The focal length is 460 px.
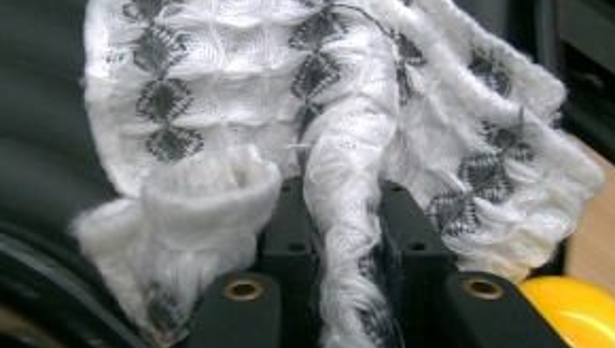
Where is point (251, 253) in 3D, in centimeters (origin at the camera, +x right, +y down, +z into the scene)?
(-1.1, 1.5, 8.8)

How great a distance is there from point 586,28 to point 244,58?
5.204 ft

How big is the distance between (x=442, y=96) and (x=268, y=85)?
2.02 inches

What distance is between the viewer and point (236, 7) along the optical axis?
12.7 cm

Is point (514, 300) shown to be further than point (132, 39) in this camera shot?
No

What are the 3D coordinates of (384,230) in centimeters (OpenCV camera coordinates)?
(1.4, 1.1, 8.7)

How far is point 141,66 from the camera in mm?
121

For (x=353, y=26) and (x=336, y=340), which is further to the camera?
(x=353, y=26)

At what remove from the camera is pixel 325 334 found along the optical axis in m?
0.076

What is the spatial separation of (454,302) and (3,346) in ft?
0.573

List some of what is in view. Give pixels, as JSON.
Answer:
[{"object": "cloth", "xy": [314, 88]}]

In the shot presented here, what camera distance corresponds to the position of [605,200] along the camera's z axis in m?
0.353

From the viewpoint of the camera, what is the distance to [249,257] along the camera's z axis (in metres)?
0.088

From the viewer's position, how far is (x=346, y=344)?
7.4cm

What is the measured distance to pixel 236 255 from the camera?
87 mm

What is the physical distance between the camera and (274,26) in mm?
127

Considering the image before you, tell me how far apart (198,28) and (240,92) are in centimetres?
2.1

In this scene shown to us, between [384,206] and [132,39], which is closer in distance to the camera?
[384,206]
